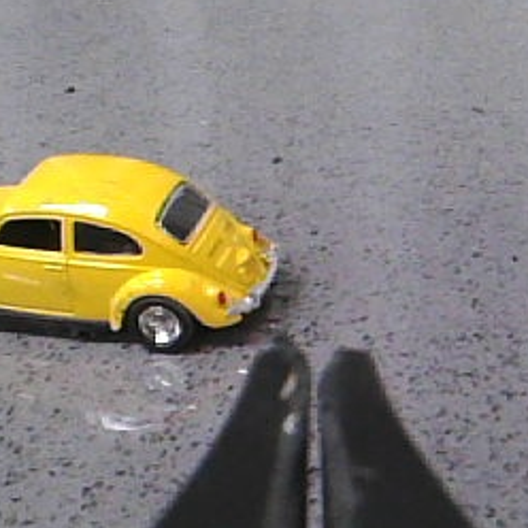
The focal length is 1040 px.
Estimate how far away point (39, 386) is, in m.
0.272
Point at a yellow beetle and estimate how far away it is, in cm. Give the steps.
Pixel: (103, 237)
Endpoints: (75, 319), (94, 156)
Size in the image = √((94 − 75)² + (319 − 156)²) = 164 px
Real size ≈ 4.7 cm
Distance = focal length × real size / size in the image = 1040 × 4.7 / 164 = 29.8 cm
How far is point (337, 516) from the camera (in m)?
0.082
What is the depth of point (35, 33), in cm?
54.9
